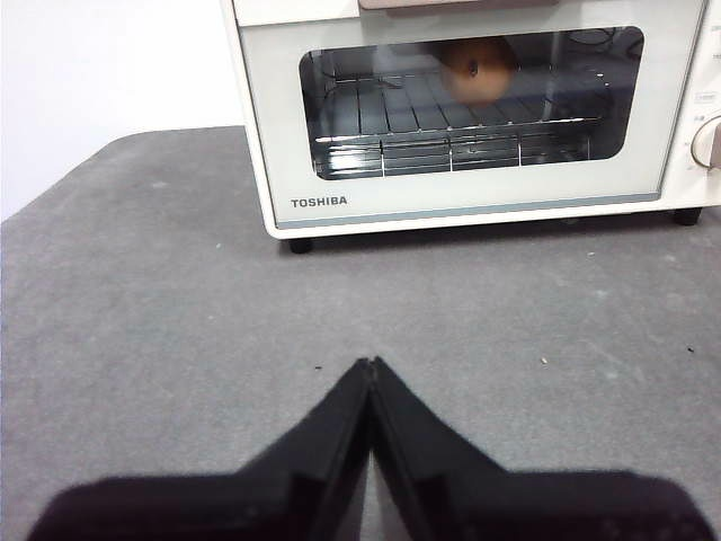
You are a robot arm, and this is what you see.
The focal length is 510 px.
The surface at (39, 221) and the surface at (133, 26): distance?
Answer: About 33.1 cm.
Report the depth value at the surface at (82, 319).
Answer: About 37.7 cm.
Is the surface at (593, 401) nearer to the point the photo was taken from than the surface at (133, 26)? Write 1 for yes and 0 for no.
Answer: 1
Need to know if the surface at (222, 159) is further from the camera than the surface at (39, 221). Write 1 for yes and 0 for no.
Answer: 1
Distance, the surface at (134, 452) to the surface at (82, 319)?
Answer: About 15.0 cm.
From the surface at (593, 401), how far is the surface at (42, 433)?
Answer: About 30.2 cm.
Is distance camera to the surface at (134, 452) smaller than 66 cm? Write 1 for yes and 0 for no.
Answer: 1
